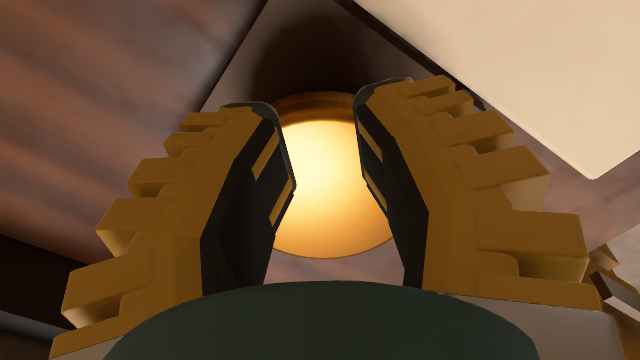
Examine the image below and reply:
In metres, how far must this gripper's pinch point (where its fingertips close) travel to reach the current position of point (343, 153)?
0.057

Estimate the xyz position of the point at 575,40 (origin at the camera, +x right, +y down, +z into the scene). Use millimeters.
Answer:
(111, -60, 185)

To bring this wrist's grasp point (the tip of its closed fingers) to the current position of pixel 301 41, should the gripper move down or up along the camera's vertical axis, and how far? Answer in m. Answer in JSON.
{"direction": "up", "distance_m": 0.056}

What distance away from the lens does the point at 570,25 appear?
181mm

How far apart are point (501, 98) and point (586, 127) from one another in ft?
0.165

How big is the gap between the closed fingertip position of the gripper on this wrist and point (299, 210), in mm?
80

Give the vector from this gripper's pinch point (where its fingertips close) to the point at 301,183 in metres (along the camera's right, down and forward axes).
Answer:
(-0.009, 0.007, 0.066)

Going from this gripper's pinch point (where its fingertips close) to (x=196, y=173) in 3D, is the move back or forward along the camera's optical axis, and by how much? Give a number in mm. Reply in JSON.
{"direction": "back", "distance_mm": 23}

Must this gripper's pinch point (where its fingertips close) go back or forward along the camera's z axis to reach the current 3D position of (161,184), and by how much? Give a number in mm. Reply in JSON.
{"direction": "back", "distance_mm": 24}

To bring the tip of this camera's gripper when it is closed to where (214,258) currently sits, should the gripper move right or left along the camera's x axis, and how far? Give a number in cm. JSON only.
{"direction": "left", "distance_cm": 2.0}

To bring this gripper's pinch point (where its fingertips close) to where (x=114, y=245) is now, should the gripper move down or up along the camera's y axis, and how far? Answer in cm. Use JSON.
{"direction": "down", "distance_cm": 1.9}

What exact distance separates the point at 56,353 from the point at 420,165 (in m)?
0.070

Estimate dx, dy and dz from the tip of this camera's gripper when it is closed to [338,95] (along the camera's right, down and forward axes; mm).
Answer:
(7, -28, 53)

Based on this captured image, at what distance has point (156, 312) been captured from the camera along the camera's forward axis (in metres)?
0.069

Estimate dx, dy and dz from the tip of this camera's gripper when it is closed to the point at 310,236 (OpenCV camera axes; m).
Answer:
(-0.005, 0.033, 0.089)

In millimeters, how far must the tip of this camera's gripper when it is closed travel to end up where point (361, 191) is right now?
72

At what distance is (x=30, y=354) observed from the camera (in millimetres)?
281

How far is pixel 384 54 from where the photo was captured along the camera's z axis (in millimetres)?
193

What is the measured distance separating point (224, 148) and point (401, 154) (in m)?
0.041

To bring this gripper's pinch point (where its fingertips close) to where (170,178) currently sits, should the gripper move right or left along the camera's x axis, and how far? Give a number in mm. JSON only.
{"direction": "left", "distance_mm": 34}
